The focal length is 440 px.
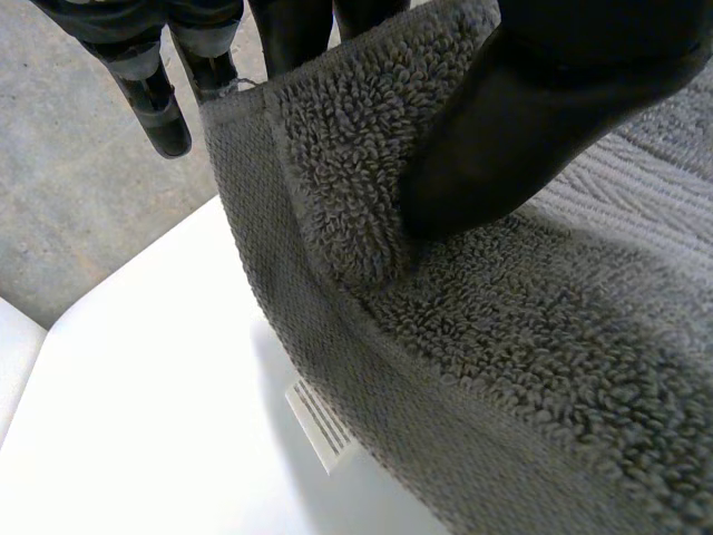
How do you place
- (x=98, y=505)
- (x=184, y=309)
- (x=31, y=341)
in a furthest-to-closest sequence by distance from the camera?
(x=31, y=341) → (x=184, y=309) → (x=98, y=505)

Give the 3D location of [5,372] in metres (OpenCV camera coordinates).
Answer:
(-0.336, 0.097, 0.413)

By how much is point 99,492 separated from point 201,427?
0.067m

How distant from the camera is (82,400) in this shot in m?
0.325

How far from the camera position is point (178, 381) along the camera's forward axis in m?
0.278

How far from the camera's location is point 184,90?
1.679 feet

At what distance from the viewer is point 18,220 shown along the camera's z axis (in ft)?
1.604

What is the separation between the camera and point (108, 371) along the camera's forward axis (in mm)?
337

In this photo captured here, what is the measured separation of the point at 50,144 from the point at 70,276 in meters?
0.157

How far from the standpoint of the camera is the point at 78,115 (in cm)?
47.9

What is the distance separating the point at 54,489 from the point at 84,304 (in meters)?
0.299

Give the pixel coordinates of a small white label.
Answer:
(322, 421)

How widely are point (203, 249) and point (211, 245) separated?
1.2 cm

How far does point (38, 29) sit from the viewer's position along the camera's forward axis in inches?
17.36

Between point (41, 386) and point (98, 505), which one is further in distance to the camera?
point (41, 386)

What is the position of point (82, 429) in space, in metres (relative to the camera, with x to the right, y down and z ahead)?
(-0.187, 0.108, 0.295)

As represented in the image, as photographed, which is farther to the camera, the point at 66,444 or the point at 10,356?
the point at 10,356

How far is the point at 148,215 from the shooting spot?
0.544m
